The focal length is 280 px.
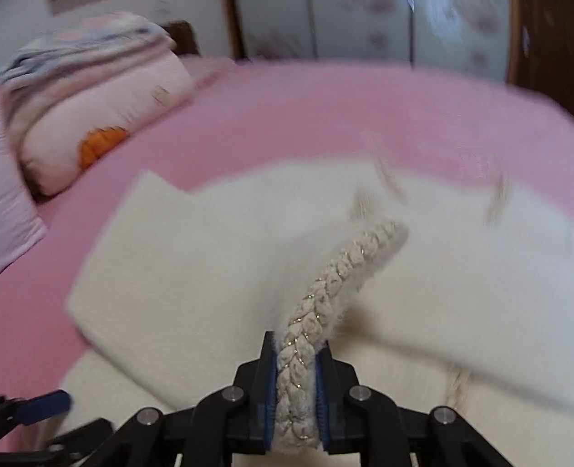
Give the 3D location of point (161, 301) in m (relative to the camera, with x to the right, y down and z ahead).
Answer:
(-0.106, 0.055, 0.214)

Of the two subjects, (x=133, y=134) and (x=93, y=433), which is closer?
(x=93, y=433)

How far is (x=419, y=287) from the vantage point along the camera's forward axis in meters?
0.203

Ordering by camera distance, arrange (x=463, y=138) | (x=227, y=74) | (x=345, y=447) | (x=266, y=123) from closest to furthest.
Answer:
1. (x=345, y=447)
2. (x=463, y=138)
3. (x=266, y=123)
4. (x=227, y=74)

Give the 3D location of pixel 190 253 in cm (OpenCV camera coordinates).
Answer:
(-8.9, 1.7, 24.9)

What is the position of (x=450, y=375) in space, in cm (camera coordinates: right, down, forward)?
(11.0, 9.2, 14.6)

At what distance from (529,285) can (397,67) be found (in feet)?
3.758

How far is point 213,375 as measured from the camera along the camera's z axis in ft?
0.544

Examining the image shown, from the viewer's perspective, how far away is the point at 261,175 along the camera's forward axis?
351 mm

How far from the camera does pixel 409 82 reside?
0.765m

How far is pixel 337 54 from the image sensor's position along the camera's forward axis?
5.771 feet

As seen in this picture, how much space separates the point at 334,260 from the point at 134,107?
2.650 ft

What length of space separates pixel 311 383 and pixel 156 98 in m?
0.899

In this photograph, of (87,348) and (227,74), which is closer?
(87,348)

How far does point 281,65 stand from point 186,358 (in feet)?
4.383

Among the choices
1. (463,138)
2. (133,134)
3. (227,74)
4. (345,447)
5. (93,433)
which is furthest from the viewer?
(227,74)

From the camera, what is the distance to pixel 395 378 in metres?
0.153

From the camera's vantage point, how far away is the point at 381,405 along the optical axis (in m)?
0.064

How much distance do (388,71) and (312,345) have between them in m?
1.129

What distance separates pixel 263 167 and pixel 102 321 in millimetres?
266

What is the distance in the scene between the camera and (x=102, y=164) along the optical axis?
0.558 meters

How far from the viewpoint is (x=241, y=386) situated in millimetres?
77

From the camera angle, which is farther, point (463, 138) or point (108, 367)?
point (463, 138)
